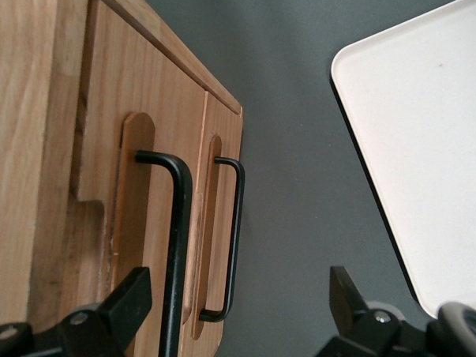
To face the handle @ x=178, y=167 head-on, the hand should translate 3cm left and 5cm up.
